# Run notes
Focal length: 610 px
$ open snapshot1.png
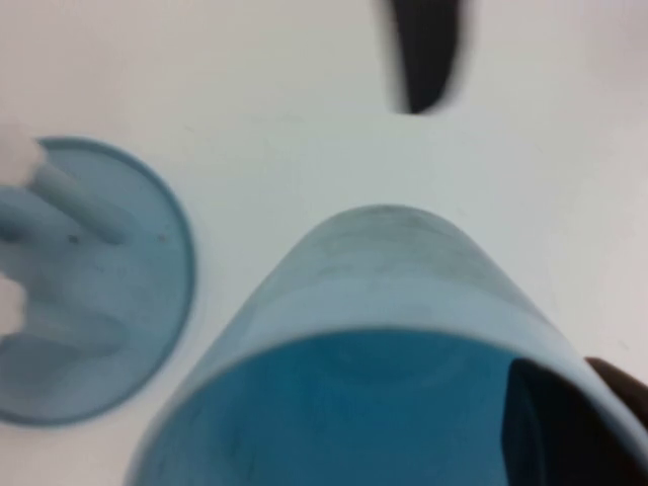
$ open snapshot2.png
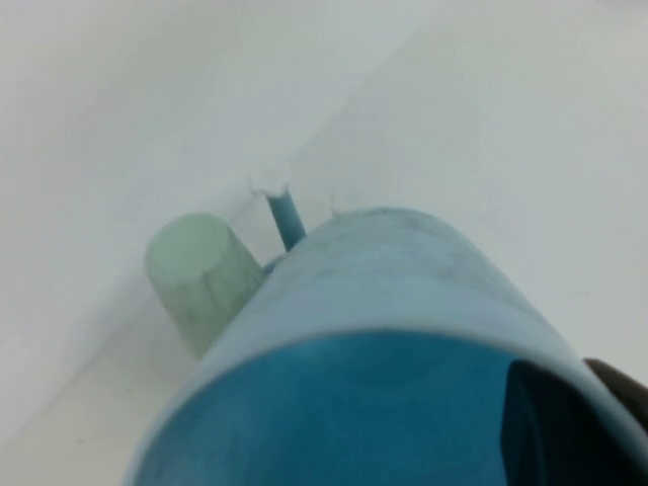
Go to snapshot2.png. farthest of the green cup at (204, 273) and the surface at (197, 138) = the surface at (197, 138)
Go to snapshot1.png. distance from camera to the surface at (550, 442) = 9 cm
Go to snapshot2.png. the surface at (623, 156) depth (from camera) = 56 cm
